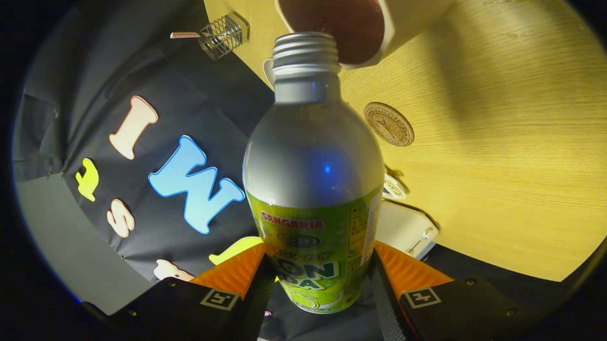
[INFO] estimated depth of point (498, 184): 19.3 cm
[INFO] which nearer point (386, 113) or the bottle at pixel (312, 176): the bottle at pixel (312, 176)
[INFO] dist point (369, 176) to the bottle at pixel (312, 176): 2.4 cm
[INFO] point (185, 203) camera depth: 71.5 cm
[INFO] viewer distance to point (431, 114): 21.7 cm
[INFO] depth reading for point (233, 301): 7.1 cm
[INFO] point (356, 210) camera distance: 8.3 cm
[INFO] camera depth of point (369, 176): 8.2 cm
